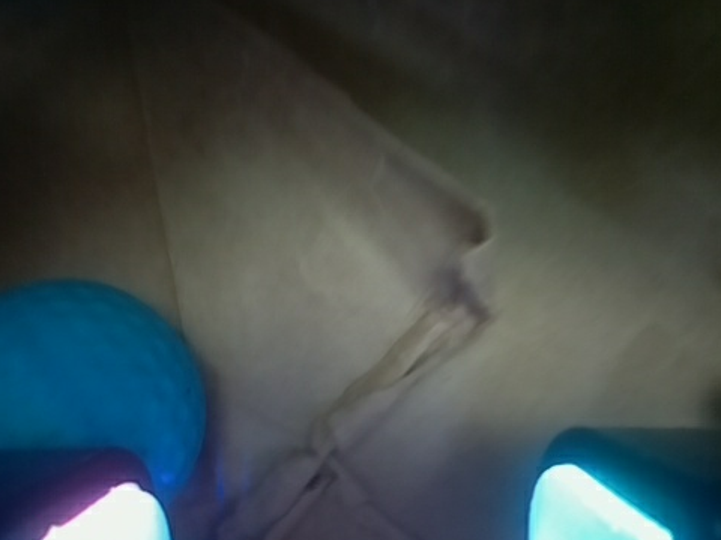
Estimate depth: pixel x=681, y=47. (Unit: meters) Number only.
0.094
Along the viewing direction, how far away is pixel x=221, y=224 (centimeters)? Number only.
9.0
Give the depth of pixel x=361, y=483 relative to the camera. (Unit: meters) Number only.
0.088
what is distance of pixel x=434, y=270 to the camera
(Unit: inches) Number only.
3.7
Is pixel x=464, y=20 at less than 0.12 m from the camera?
Yes.
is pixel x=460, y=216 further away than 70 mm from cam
Yes.
